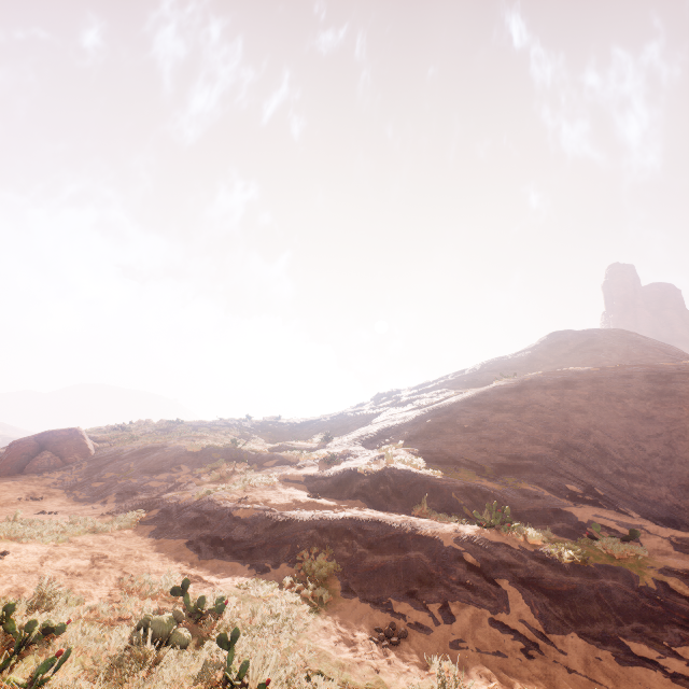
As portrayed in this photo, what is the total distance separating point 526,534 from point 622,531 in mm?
3016

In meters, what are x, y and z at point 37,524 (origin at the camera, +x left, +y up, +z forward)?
(8.34, -4.89, 9.35)

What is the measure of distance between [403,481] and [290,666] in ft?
22.0

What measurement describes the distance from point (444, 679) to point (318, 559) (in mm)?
3594

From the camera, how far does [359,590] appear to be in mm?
5750

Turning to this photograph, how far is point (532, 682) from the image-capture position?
12.8 ft

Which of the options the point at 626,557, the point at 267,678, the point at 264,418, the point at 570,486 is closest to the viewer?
the point at 267,678

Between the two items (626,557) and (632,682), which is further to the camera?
(626,557)

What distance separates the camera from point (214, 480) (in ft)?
43.8

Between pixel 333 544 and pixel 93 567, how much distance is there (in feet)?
14.8

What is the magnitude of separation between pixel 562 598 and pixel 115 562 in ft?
26.1

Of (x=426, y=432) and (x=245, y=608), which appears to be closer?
(x=245, y=608)

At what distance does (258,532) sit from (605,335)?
120 ft

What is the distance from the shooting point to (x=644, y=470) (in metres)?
11.6

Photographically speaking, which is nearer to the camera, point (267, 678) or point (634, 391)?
point (267, 678)

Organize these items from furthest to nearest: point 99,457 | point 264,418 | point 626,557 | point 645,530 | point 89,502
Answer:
point 264,418
point 99,457
point 89,502
point 645,530
point 626,557

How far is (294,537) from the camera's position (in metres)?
7.50

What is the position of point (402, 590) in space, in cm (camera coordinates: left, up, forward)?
(-94, -401, 561)

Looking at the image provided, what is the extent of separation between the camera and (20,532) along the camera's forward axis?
7.90 meters

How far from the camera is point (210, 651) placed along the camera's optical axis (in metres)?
3.84

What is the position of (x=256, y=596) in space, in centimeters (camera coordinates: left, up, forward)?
(141, -407, 555)

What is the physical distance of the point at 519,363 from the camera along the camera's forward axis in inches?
1208

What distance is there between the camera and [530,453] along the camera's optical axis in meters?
12.1
